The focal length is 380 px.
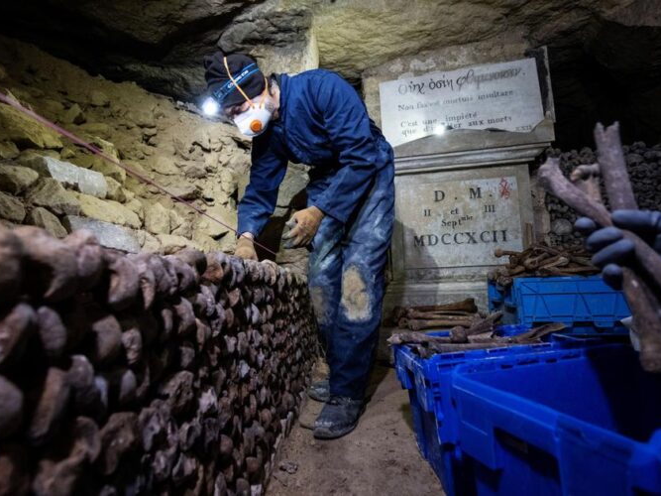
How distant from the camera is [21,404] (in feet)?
1.47

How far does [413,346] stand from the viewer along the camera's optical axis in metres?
1.97

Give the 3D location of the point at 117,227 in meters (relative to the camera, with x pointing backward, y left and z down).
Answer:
(-2.46, 1.41, -0.13)

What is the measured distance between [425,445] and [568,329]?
2.00 m

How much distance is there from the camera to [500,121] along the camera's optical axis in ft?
14.8

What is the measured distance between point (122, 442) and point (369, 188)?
84.7 inches

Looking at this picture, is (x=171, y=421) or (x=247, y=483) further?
(x=247, y=483)

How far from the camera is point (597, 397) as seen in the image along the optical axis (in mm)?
1519

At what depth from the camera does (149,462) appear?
0.78m

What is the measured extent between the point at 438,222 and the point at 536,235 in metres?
1.11

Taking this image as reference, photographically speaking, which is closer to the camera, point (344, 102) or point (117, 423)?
point (117, 423)

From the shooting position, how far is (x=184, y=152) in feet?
13.2

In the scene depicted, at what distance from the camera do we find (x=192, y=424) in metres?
0.98

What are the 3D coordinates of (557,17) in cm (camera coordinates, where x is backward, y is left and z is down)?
(-442, -252, -257)

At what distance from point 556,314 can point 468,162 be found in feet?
6.52

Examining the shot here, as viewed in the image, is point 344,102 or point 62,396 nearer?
point 62,396

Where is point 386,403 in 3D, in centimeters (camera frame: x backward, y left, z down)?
(-264, -38, 106)

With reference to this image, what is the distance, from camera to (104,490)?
0.63m

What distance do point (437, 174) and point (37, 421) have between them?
4.50 metres

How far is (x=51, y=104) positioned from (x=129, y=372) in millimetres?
3767

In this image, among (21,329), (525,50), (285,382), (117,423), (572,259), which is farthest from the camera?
(525,50)

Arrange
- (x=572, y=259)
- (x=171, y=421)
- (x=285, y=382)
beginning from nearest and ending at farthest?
(x=171, y=421), (x=285, y=382), (x=572, y=259)

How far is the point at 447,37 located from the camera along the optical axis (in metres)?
4.51
